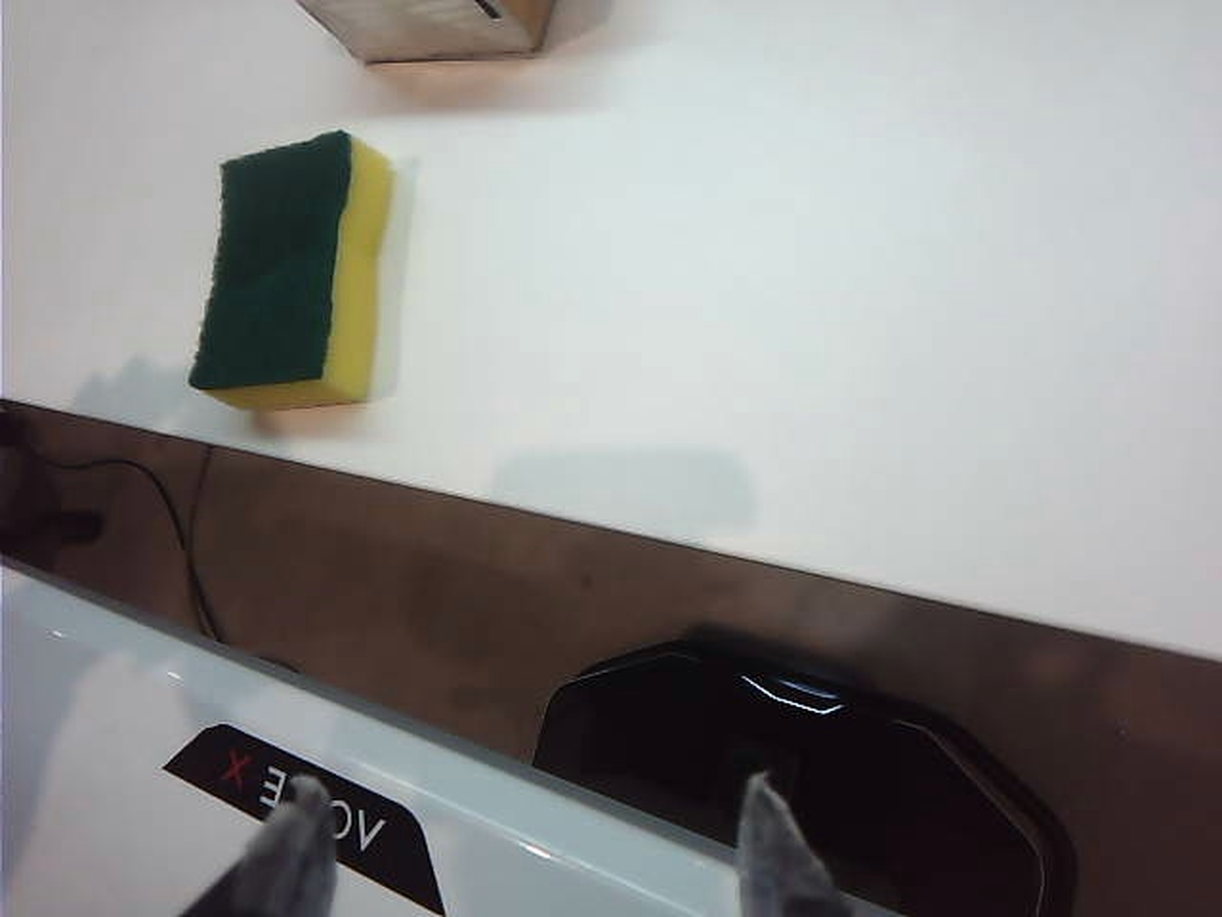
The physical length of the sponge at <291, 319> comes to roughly 109 mm.
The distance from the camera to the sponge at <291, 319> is 339 mm.
